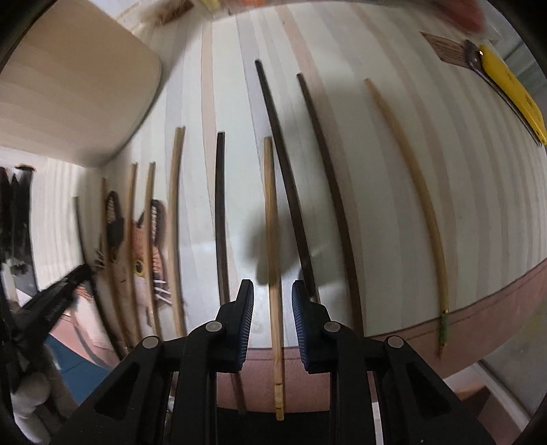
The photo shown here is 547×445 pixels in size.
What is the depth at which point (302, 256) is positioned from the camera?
137mm

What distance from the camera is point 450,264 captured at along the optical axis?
117 mm

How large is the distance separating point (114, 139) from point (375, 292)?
0.262 m

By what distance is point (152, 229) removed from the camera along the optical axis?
159mm

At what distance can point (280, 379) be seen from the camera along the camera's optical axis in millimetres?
140

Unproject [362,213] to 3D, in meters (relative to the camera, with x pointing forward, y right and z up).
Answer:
(0.129, 0.059, 0.013)

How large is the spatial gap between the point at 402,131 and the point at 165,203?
19.1 centimetres

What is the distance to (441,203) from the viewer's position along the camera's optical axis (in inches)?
4.59

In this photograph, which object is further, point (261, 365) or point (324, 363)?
point (261, 365)

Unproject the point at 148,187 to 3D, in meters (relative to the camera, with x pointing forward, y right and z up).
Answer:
(0.158, -0.108, 0.040)

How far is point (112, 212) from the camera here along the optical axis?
169 millimetres

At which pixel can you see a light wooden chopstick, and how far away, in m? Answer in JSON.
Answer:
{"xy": [272, 218], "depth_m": 0.139}

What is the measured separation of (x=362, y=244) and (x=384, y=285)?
34 mm

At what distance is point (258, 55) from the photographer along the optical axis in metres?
0.135

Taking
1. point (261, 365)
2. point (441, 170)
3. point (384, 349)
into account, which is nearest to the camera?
point (384, 349)

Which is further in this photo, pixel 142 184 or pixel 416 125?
pixel 142 184

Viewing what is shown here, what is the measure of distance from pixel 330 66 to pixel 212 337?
19.3 centimetres

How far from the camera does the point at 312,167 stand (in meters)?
0.133
